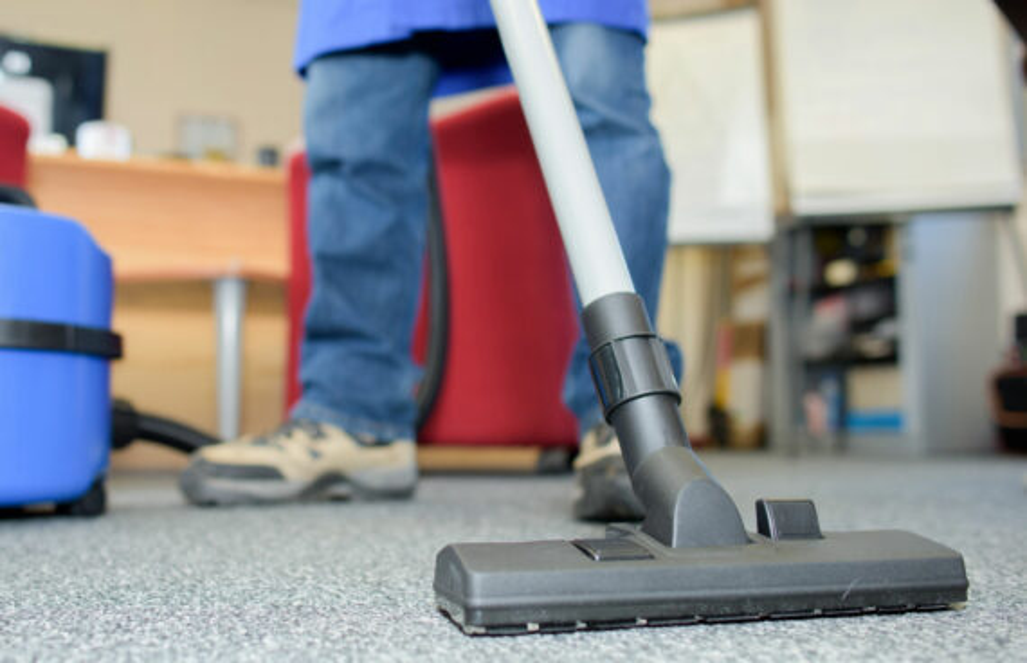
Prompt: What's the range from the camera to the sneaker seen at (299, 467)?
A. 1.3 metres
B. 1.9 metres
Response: A

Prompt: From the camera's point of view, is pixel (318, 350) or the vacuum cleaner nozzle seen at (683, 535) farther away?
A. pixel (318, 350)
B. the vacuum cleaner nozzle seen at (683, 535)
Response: A

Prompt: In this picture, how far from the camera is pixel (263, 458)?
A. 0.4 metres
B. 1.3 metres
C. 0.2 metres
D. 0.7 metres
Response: B

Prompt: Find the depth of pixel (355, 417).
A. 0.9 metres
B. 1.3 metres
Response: B

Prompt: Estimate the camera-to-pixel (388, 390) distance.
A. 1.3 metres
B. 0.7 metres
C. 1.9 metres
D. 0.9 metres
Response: A

